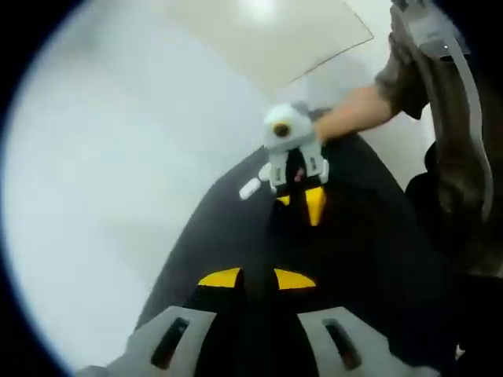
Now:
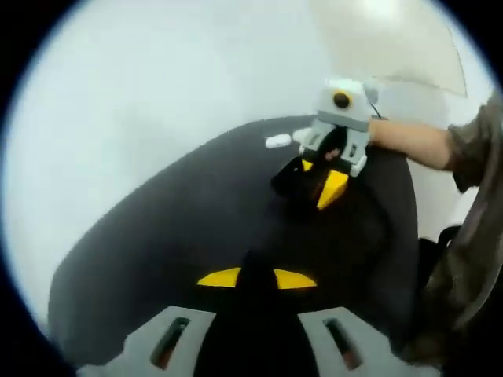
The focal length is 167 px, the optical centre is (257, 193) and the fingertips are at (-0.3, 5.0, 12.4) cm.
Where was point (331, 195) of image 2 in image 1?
[317, 209]
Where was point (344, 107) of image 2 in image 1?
[287, 133]
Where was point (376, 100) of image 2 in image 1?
[307, 108]
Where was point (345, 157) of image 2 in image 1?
[310, 173]
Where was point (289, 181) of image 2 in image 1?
[280, 221]
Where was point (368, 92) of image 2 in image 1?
[298, 106]
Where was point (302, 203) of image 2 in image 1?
[301, 227]
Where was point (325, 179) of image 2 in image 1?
[305, 200]
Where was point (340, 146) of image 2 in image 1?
[301, 164]
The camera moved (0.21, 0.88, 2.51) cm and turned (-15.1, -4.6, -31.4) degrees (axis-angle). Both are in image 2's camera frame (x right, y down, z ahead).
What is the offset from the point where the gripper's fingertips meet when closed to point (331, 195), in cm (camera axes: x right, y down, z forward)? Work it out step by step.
Match in image 1: (317, 209)
Lens distortion: small
Corrected for the turn = (317, 209) rotated by (15.1, 4.6, 31.4) degrees = (325, 200)
Shift in x = 325 - 331 = -6 px, too small to triangulate
Depth by eye ≈ 16.9 cm
Right of the camera ≈ 8.0 cm
Down from the camera ≈ 0.2 cm
From the fingertips = (right, down, depth) - fingertips = (8.0, 0.2, 16.9) - (-0.3, 5.0, 12.4) = (8.3, -4.8, 4.5) cm
Would closing now pinch that exact spot? no
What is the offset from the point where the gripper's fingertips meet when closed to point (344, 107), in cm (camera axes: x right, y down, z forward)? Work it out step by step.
Match in image 1: (287, 133)
Lens distortion: too large to triangulate
Depth by eye ≈ 17.6 cm
Right of the camera ≈ 11.4 cm
Down from the camera ≈ -11.2 cm
From the fingertips = (right, down, depth) - fingertips = (11.4, -11.2, 17.6) - (-0.3, 5.0, 12.4) = (11.7, -16.2, 5.2) cm
Would closing now pinch that exact spot? no
